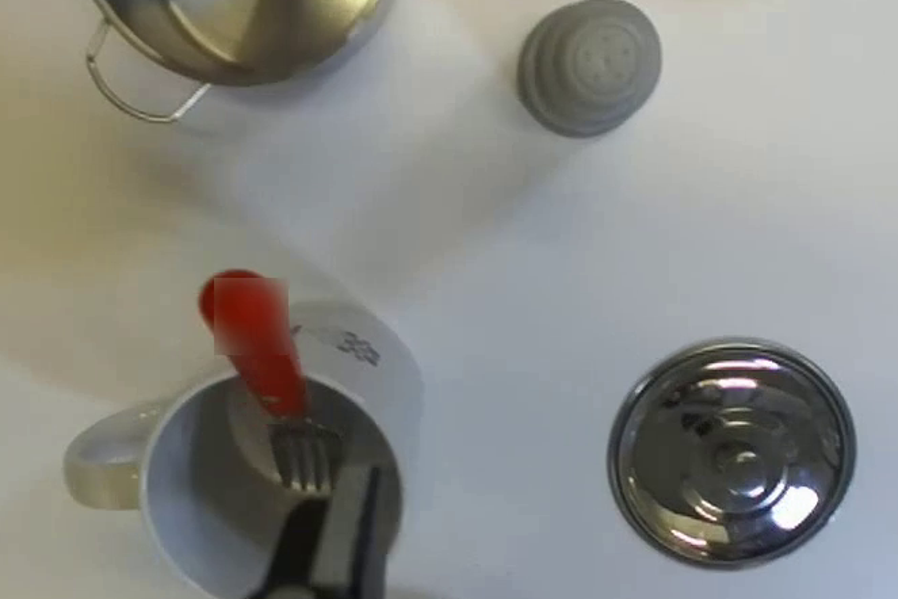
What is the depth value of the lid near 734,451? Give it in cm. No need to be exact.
39 centimetres
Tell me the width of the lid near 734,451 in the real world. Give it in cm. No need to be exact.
10 centimetres
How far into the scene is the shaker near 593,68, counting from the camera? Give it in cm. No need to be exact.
29 centimetres
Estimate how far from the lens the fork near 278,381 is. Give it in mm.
248 millimetres
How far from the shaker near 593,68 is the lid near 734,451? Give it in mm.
173 millimetres
